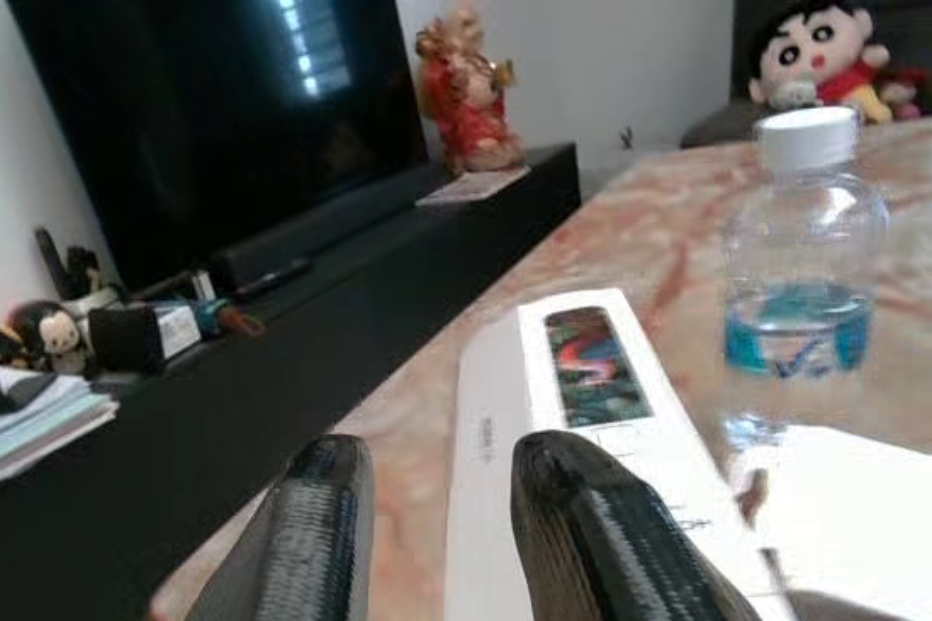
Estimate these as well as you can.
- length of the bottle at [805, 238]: 11.7 cm
